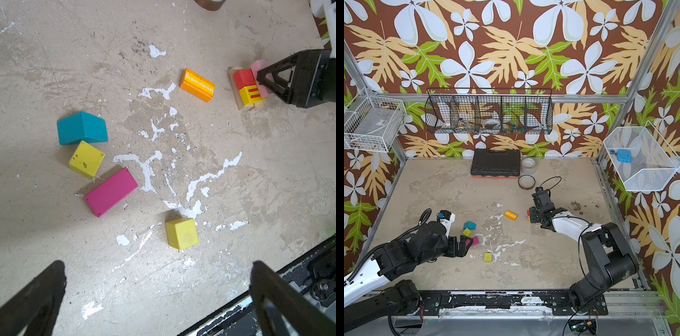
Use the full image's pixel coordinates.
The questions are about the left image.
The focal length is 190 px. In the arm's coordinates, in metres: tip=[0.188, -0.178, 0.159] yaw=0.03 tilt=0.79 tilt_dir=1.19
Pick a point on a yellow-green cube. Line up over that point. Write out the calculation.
Yellow-green cube: pixel (86, 158)
Where the gripper would land: (109, 241)
Error right in the picture ~ -0.034 m
Error up in the picture ~ 0.085 m
Picture right, in the arm's axes = (cos(yaw), sin(yaw)) = (cos(0.03), sin(0.03)) = (1.000, 0.030)
Picture up, in the arm's axes = (-sin(yaw), cos(yaw)) = (-0.030, 1.000)
Move = error right * picture right + error up * picture up = -0.034 * (1.000, 0.030) + 0.085 * (-0.030, 1.000) = (-0.037, 0.084) m
New position = tip + move = (0.188, -0.178) + (-0.037, 0.084) = (0.151, -0.094) m
Distance to move = sqrt((-0.037)**2 + 0.084**2) = 0.092 m
Lined up before moving (within 0.02 m)? 0.092 >= 0.02, so no
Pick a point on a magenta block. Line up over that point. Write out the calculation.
Magenta block: pixel (111, 192)
Where the gripper would land: (109, 241)
Error right in the picture ~ -0.003 m
Error up in the picture ~ 0.053 m
Picture right, in the arm's axes = (cos(yaw), sin(yaw)) = (cos(0.03), sin(0.03)) = (1.000, 0.030)
Picture up, in the arm's axes = (-sin(yaw), cos(yaw)) = (-0.030, 1.000)
Move = error right * picture right + error up * picture up = -0.003 * (1.000, 0.030) + 0.053 * (-0.030, 1.000) = (-0.005, 0.053) m
New position = tip + move = (0.188, -0.178) + (-0.005, 0.053) = (0.183, -0.125) m
Distance to move = sqrt((-0.005)**2 + 0.053**2) = 0.053 m
Lined up before moving (within 0.02 m)? 0.053 >= 0.02, so no
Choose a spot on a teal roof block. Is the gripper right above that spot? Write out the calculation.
Teal roof block: pixel (82, 128)
Where the gripper would land: (109, 241)
Error right in the picture ~ -0.041 m
Error up in the picture ~ 0.119 m
Picture right, in the arm's axes = (cos(yaw), sin(yaw)) = (cos(0.03), sin(0.03)) = (1.000, 0.030)
Picture up, in the arm's axes = (-sin(yaw), cos(yaw)) = (-0.030, 1.000)
Move = error right * picture right + error up * picture up = -0.041 * (1.000, 0.030) + 0.119 * (-0.030, 1.000) = (-0.045, 0.118) m
New position = tip + move = (0.188, -0.178) + (-0.045, 0.118) = (0.143, -0.060) m
Distance to move = sqrt((-0.045)**2 + 0.118**2) = 0.126 m
Lined up (within 0.02 m)? 0.126 >= 0.02, so no
